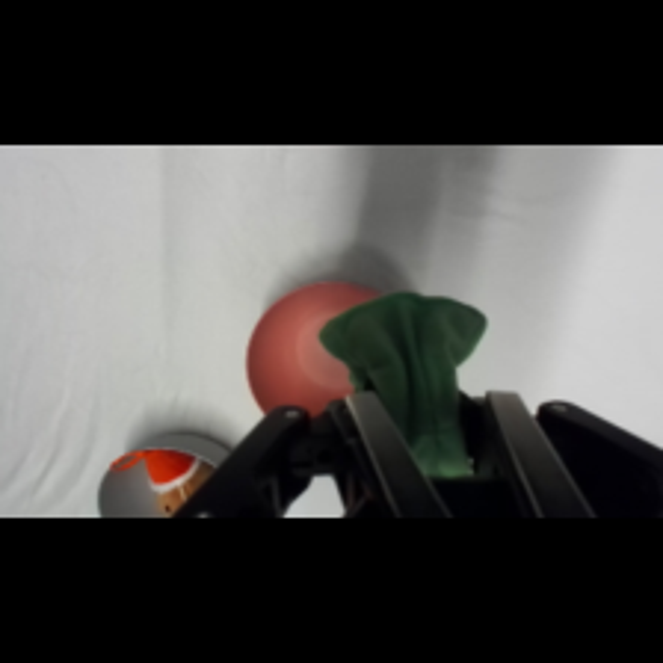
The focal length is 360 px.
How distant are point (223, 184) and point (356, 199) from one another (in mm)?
134

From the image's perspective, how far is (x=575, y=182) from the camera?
1.111 feet

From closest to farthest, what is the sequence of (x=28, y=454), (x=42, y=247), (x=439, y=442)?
(x=439, y=442), (x=42, y=247), (x=28, y=454)

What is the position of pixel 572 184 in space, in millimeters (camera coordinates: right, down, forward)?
(228, -144, 339)

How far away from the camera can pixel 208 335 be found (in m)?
0.41

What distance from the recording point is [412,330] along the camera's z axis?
5.53 inches

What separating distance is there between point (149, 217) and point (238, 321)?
139 mm

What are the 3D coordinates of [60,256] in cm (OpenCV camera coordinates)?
(-29.5, -8.7, 38.7)

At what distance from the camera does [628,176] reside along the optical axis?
335mm

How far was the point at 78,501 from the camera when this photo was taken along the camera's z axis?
19.00 inches

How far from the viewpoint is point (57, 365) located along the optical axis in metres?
0.43

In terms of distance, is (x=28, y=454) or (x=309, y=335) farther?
(x=28, y=454)

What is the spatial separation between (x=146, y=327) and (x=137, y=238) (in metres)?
0.10

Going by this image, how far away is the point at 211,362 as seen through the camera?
1.358 feet

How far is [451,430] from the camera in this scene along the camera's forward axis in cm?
12.4

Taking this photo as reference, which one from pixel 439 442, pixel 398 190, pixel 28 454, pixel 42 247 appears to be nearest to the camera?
pixel 439 442

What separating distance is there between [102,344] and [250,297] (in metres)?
0.19

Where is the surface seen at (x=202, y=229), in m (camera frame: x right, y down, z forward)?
(-0.135, -0.111, 0.371)

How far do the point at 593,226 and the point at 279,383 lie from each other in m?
0.35

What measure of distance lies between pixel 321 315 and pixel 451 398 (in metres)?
0.27

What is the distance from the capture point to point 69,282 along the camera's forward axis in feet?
1.30

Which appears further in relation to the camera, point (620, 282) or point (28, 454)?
point (28, 454)
